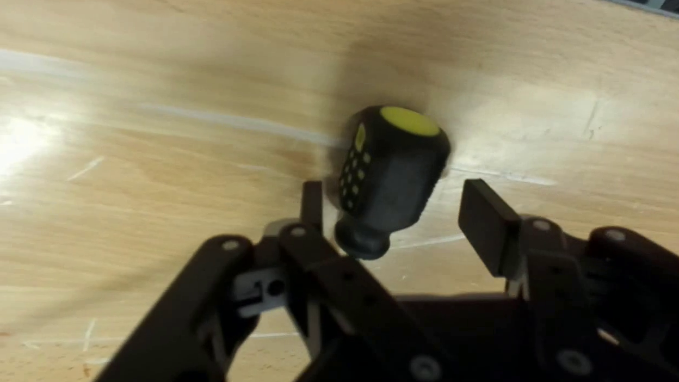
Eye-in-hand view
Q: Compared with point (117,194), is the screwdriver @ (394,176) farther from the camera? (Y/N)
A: N
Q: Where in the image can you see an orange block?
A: There isn't an orange block in this view.
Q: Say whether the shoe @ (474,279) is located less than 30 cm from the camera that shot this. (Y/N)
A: This photo doesn't show any shoe.
